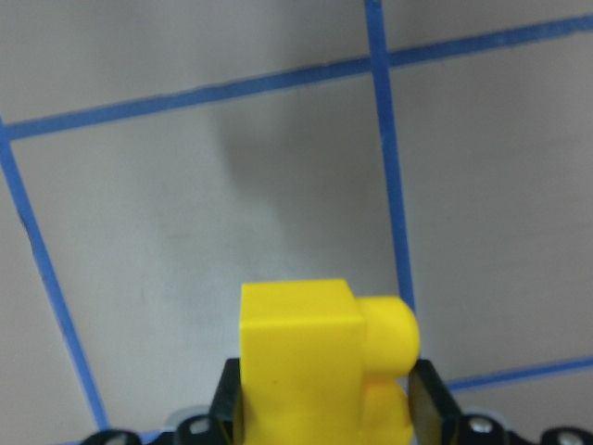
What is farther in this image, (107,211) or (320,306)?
(107,211)

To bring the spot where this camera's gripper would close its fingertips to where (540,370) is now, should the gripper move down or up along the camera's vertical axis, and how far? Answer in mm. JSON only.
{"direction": "down", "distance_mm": 56}

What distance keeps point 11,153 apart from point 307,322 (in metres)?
0.255

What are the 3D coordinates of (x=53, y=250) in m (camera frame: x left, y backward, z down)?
(0.171, -0.299, 0.018)

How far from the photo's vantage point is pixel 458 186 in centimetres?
29.3

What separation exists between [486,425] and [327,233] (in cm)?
19.7

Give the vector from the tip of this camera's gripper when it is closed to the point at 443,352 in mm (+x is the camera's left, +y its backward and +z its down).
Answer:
(-98, -167, 40)

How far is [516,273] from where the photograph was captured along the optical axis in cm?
31.2

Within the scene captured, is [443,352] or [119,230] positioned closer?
[119,230]

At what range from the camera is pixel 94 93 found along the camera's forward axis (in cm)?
27.3

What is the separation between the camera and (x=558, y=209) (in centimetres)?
29.9

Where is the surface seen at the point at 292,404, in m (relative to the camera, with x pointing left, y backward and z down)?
(0.002, -0.133, 0.056)

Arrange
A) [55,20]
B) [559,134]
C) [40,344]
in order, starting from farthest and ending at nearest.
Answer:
[40,344], [559,134], [55,20]

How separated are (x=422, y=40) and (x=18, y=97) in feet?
0.849

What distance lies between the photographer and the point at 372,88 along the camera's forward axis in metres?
0.276

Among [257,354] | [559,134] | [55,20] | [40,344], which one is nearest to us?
[257,354]

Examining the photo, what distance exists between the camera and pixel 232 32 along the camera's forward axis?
26.5cm

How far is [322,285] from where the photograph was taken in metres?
0.154

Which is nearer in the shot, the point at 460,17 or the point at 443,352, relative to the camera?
the point at 460,17

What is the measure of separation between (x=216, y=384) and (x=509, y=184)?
0.259 meters

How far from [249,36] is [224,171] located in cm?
8.6

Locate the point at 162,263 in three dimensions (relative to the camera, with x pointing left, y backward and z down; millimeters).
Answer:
(96, -304, 28)

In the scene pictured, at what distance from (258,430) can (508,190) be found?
0.789 feet

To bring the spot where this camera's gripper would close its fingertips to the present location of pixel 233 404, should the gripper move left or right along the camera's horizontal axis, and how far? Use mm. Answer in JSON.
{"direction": "left", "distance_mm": 31}

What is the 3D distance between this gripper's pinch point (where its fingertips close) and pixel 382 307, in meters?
0.037

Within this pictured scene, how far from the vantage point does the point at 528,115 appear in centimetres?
28.2

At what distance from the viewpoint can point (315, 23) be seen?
0.265m
